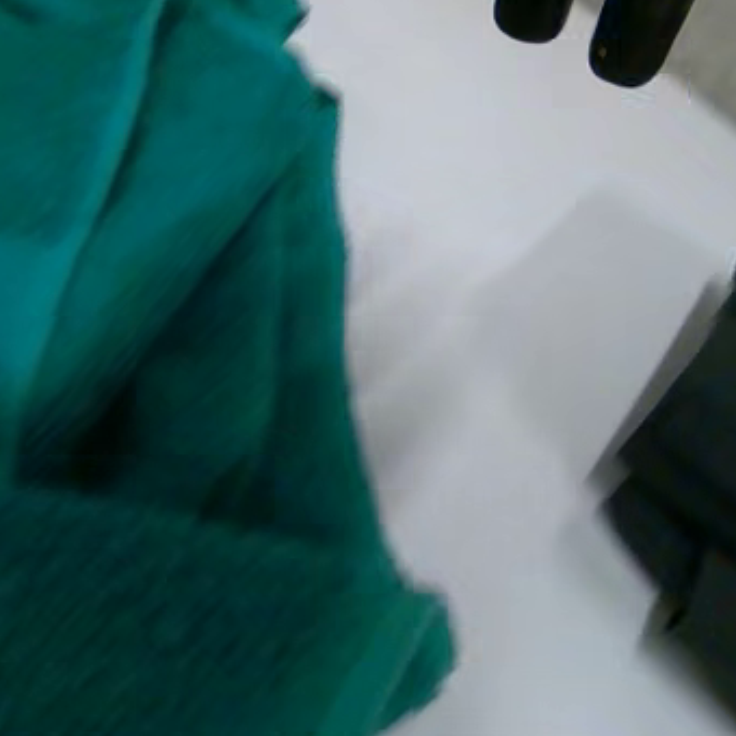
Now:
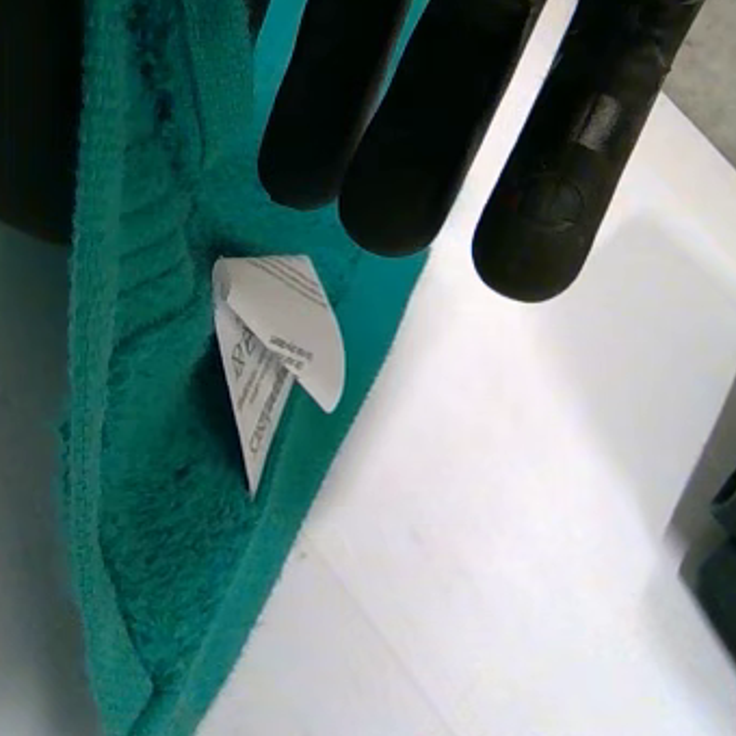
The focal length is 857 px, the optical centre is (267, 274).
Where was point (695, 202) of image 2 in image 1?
[661, 164]
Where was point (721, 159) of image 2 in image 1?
[701, 108]
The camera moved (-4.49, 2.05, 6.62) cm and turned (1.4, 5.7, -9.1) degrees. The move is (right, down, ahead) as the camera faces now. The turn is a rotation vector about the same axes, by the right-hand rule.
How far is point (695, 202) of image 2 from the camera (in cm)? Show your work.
In image 1: (661, 164)
Lens distortion: small
With the camera's turn undone = (661, 164) rotated by (-1.4, -5.7, 9.1) degrees = (572, 243)
Disparity in x = 572 - 695 = -123 px
Pixels from centre = 572 - 267 = 305 px
Depth = (focal length * move right - pixels from centre * move ahead) / disparity = (857 * (-4.49) - 305 * 6.62) / (-123) = (-3847.93 - 2019.1) / (-123) = -5867.03 / (-123) = 47.7 cm
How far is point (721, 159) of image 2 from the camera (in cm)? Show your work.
In image 1: (701, 108)
Lens distortion: small
With the camera's turn undone = (701, 108) rotated by (-1.4, -5.7, 9.1) degrees = (616, 197)
Disparity in x = 616 - 721 = -105 px
Pixels from centre = 616 - 267 = 349 px
Depth = (focal length * move right - pixels from centre * move ahead) / disparity = (857 * (-4.49) - 349 * 6.62) / (-105) = (-3847.93 - 2310.38) / (-105) = -6158.31 / (-105) = 58.7 cm
